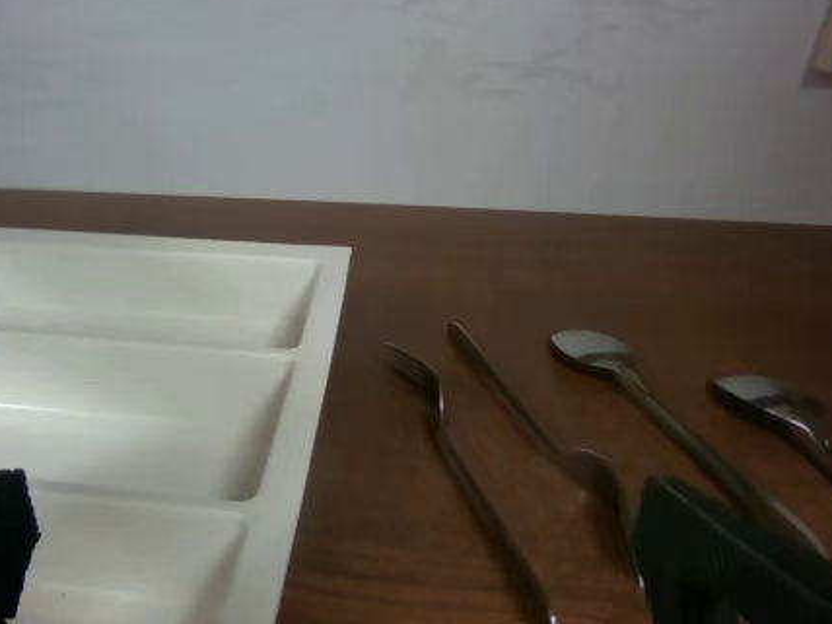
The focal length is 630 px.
What forward distance along the approach axis separates the fingertips from the fork at <467, 479>?
Answer: ~17.4 cm
how much to nudge the hand left or right for the fork at <467, 479>
Answer: Right by 7.0 cm
What left-right shift would put the TCP in line with the tray at <100, 409>?
Answer: Left by 13.1 cm
Along the tool's pointing axis, how far past the tip is the tray at <100, 409>?
Answer: ~22.1 cm
